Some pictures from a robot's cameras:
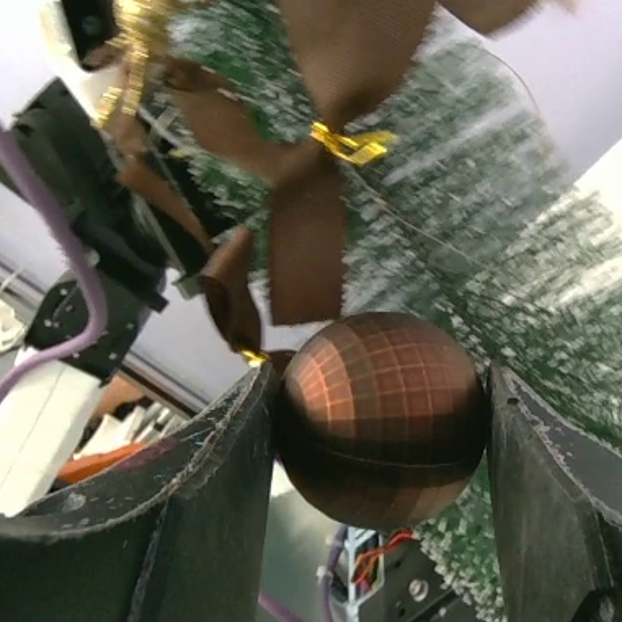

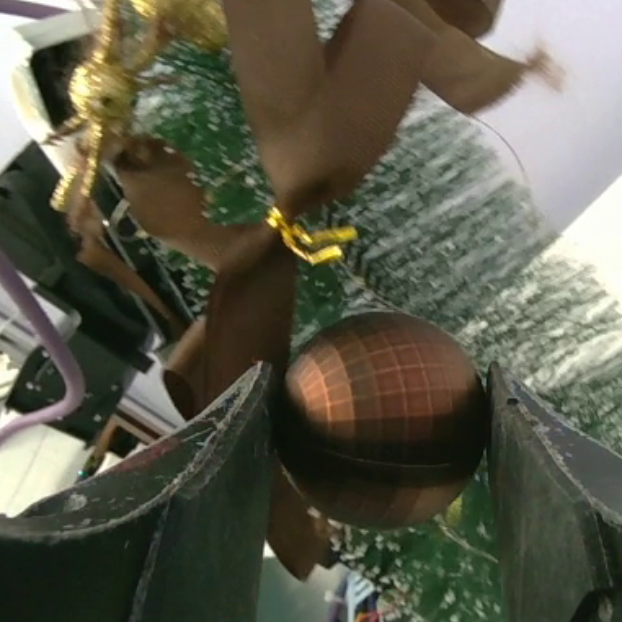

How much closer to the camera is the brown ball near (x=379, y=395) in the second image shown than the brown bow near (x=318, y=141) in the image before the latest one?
3 centimeters
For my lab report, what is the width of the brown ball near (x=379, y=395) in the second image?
4 centimeters
